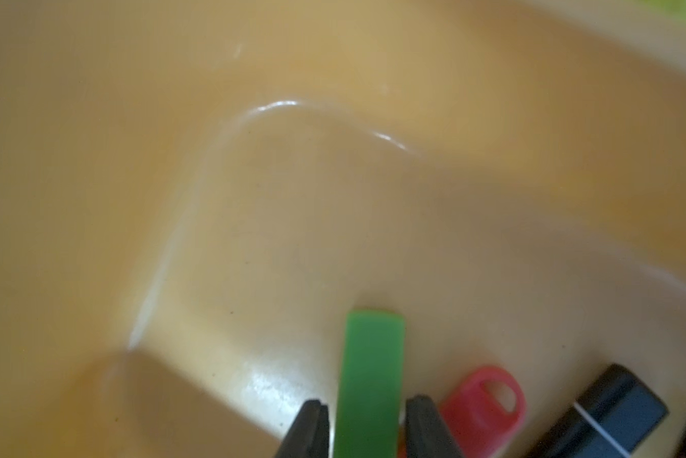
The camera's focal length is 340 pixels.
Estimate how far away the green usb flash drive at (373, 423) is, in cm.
9.3
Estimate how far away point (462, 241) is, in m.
0.11
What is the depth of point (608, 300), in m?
0.10
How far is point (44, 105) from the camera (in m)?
0.08
